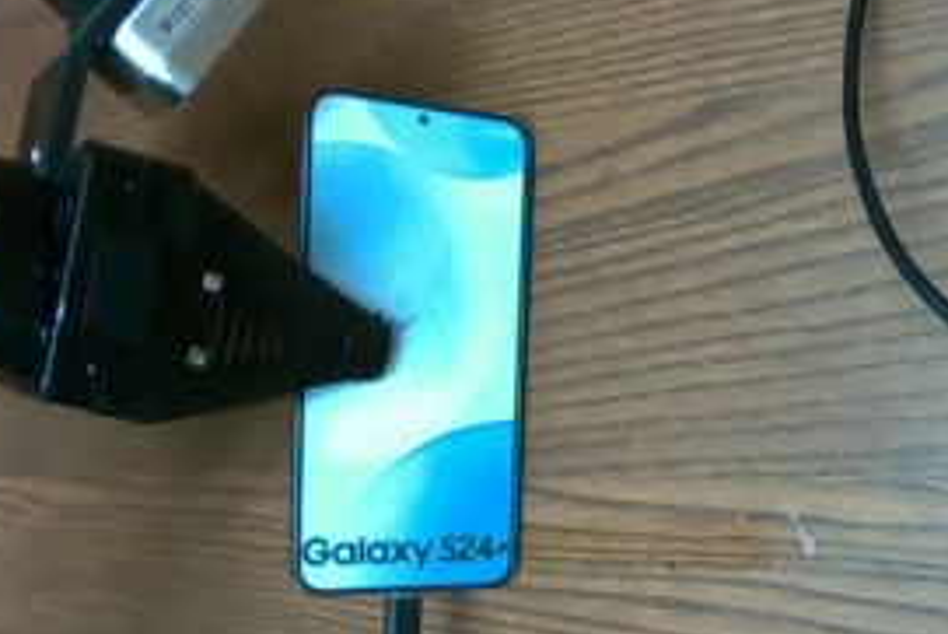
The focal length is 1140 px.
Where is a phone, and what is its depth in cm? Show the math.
Position in the image: (421, 173)
Edge pixels: (405, 588), (420, 105)
Size in pixels = √((420 - 405)² + (588 - 105)²) = 483 px
Physical size ≈ 15.9 cm
Distance from the camera = focal length × physical size / size in pixels = 1140 × 15.9 / 483 = 37.5 cm
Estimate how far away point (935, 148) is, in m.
0.326
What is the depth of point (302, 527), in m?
0.366
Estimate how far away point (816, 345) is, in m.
0.344
